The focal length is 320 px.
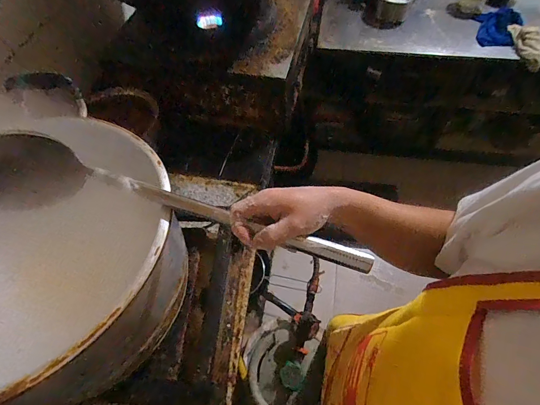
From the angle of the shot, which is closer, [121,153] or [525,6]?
[121,153]

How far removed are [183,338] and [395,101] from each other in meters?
1.331

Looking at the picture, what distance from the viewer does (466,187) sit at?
184.2cm

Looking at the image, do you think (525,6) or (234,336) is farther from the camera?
(525,6)

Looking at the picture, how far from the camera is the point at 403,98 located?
1422 millimetres

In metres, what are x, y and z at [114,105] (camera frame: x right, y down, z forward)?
(-0.437, -0.273, 0.926)

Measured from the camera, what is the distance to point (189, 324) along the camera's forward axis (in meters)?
0.615

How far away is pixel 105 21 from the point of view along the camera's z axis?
2.846ft

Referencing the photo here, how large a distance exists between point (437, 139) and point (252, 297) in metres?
1.240

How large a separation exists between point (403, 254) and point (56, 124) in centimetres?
53.6

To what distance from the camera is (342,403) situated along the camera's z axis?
418mm

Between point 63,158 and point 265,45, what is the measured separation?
0.683 meters

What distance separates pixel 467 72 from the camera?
3.933ft

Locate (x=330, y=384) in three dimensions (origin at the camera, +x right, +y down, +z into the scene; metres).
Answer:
(0.096, 0.288, 0.504)

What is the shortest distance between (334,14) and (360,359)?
117.9cm

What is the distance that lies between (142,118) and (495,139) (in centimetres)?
163.4

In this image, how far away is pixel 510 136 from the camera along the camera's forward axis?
5.027 ft

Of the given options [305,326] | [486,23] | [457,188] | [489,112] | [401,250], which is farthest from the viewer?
[457,188]

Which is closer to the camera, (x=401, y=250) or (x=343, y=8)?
(x=401, y=250)

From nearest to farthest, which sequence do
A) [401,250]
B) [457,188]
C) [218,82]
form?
[401,250]
[218,82]
[457,188]

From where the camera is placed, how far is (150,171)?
1.521 feet

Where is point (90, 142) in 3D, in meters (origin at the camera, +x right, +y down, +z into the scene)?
(-0.263, -0.089, 0.484)

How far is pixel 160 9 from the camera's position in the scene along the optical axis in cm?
87.1
